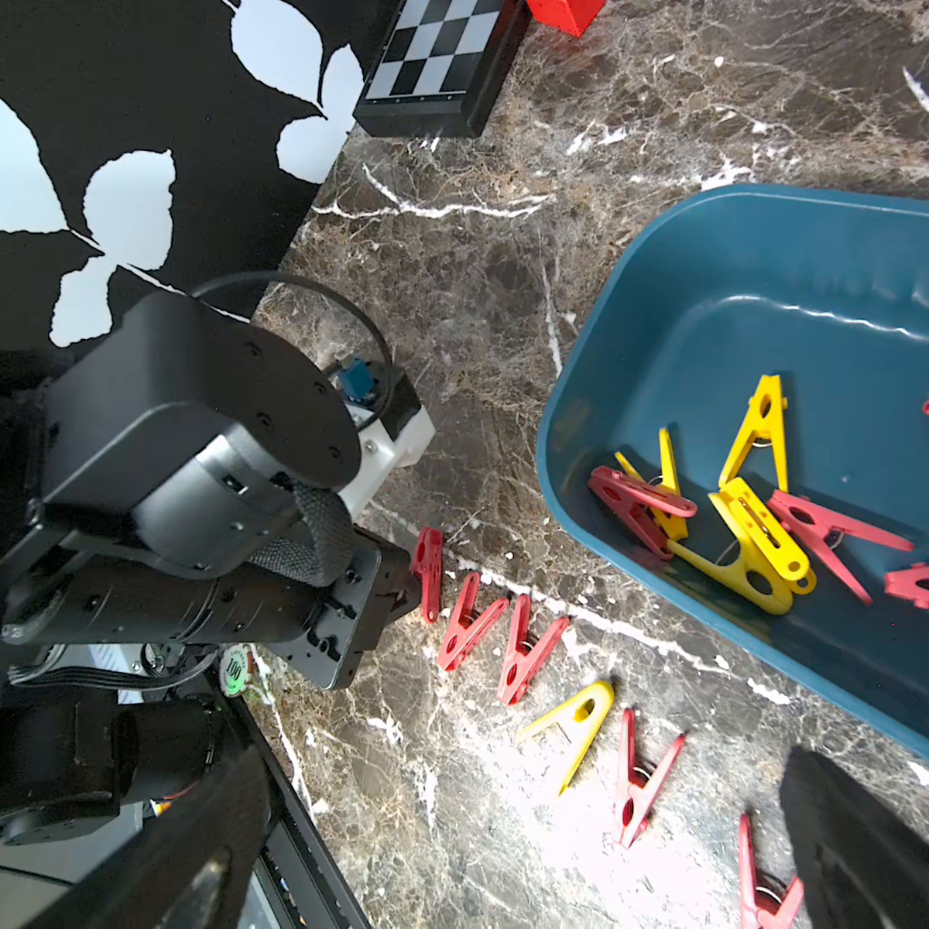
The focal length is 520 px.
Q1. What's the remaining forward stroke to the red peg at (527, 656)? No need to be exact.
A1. 0.15 metres

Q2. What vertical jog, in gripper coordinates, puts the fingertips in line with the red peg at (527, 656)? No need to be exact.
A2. 0.12 metres down

